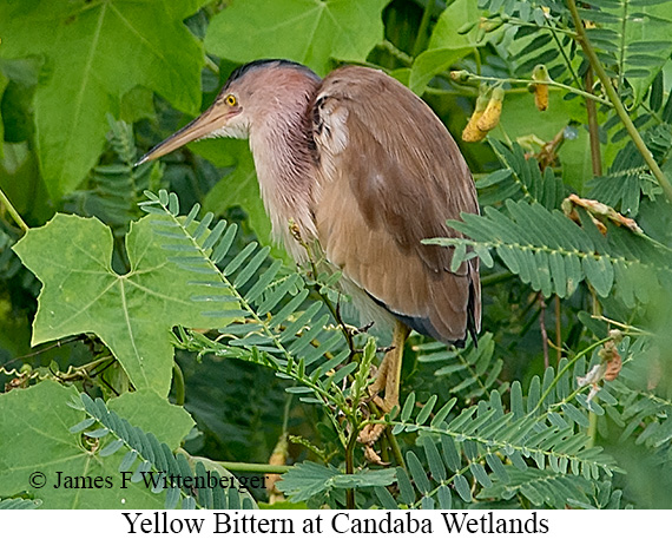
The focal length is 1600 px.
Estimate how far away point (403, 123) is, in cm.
77.9
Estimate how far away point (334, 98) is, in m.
0.798
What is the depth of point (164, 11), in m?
0.874
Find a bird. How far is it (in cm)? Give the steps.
Location: (357, 194)
Endpoints: (254, 61), (473, 340)
Apparent size = sqrt((473 - 254)**2 + (340 - 61)**2) = 355 px
Real size ~ 17.5 cm
Distance = focal length * real size / apparent size = 1600 * 17.5 / 355 = 78.9 cm
